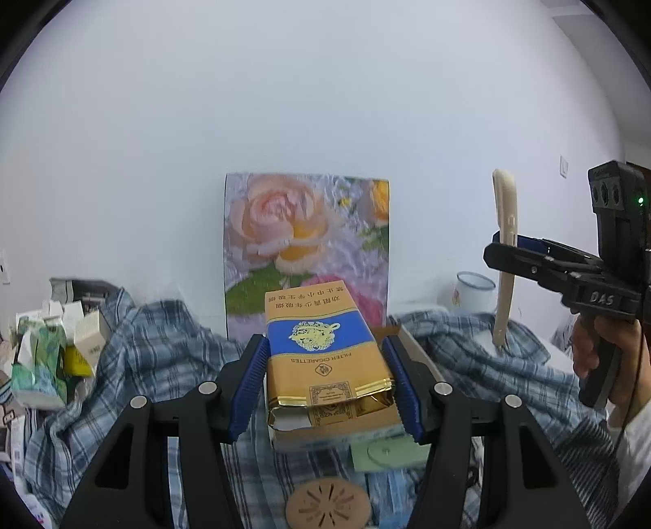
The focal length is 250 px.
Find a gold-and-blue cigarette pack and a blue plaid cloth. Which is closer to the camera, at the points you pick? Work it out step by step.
Gold-and-blue cigarette pack: pixel (326, 358), depth ≈ 10.6 cm
Blue plaid cloth: pixel (163, 350), depth ≈ 31.0 cm
Comparison: 10.6 < 31.0
Answer: gold-and-blue cigarette pack
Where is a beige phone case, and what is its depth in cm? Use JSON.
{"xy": [507, 210], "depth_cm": 13.3}
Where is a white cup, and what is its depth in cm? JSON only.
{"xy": [472, 291], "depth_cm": 50.5}
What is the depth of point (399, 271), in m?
0.58
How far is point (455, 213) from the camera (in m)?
0.57
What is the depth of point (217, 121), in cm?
36.5
